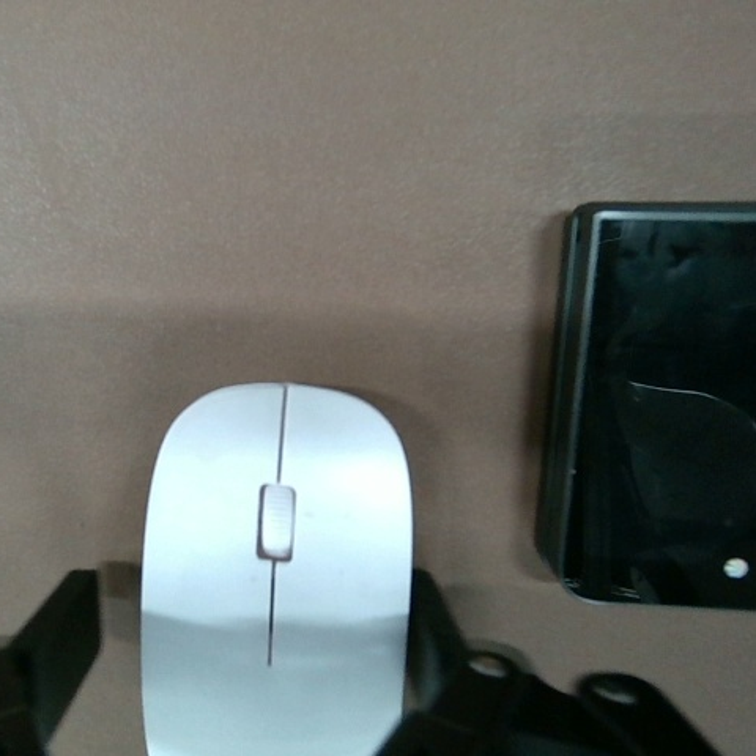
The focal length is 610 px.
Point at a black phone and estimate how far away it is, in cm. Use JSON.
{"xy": [678, 410], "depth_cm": 11.9}
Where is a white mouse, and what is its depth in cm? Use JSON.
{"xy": [276, 552], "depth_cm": 12.1}
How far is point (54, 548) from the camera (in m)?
0.150
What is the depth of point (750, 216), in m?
0.114
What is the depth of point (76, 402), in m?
0.143
